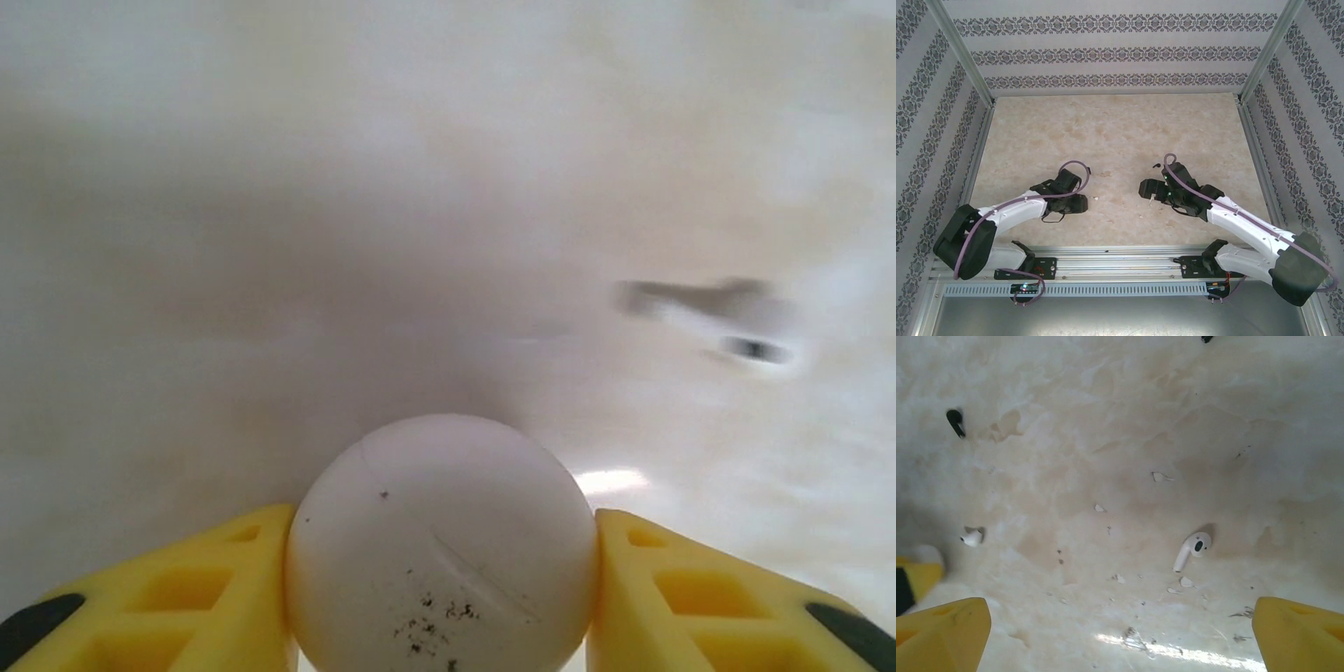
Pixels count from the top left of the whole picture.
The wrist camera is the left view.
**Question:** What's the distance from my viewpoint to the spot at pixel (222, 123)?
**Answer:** Its depth is about 84 millimetres.

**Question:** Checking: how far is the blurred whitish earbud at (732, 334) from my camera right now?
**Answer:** Its depth is about 113 millimetres.

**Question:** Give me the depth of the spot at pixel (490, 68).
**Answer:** I'd say 93 millimetres.

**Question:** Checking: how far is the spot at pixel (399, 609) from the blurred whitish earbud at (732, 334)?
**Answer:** I get 85 millimetres.

